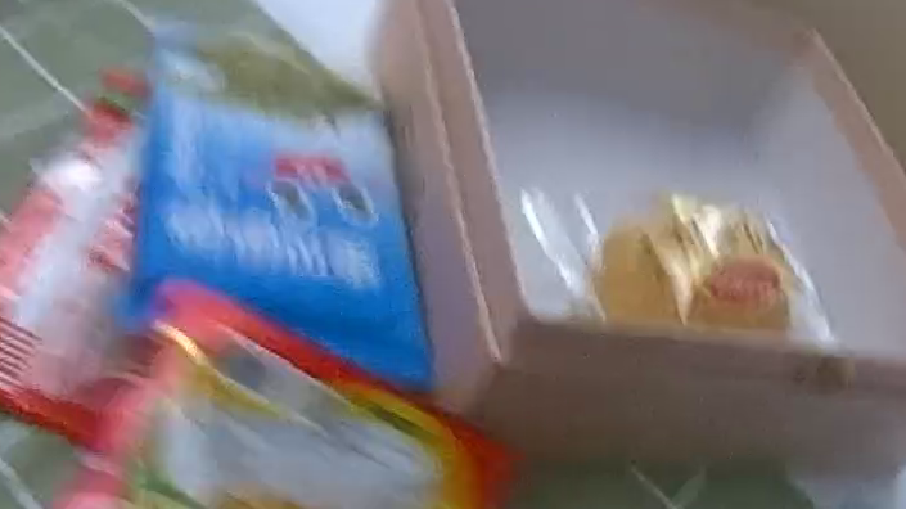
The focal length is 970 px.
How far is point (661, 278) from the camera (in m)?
0.288
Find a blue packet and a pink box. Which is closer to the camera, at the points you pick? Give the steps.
Blue packet: at (269, 201), depth ~ 28.1 cm
Pink box: at (533, 68), depth ~ 39.3 cm
Compare the depths: 28.1 < 39.3
Answer: blue packet
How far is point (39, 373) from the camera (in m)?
0.248
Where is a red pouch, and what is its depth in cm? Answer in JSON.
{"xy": [26, 334], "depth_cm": 25.2}
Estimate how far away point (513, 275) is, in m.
0.245
